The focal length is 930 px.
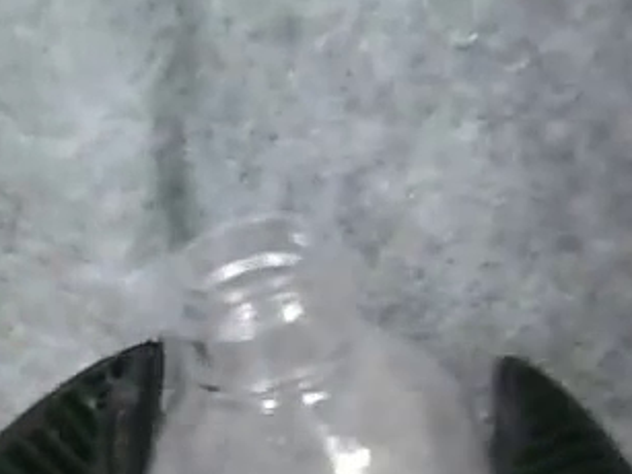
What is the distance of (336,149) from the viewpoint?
0.397 ft

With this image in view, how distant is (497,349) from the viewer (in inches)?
5.32

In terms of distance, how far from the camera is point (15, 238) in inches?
4.81

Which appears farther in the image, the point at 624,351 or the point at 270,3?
the point at 624,351

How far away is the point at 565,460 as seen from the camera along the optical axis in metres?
0.107

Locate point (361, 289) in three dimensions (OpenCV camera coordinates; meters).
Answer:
(0.006, 0.007, 0.128)

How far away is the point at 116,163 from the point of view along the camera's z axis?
0.391ft

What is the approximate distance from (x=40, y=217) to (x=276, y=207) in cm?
3.1

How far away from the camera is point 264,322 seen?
0.385 ft

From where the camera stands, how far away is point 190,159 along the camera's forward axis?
0.393 ft

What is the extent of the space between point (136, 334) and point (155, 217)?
0.053 feet

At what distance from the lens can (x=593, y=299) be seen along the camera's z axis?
0.133 m

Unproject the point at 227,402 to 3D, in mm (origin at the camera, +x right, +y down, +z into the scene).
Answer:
(-11, 21, 119)

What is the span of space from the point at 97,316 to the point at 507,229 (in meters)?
0.058

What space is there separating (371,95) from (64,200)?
42 millimetres

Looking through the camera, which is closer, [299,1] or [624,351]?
[299,1]

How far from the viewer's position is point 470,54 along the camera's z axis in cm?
11.7

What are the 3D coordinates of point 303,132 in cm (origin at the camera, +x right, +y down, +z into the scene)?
(-0.2, -1.3, 12.0)
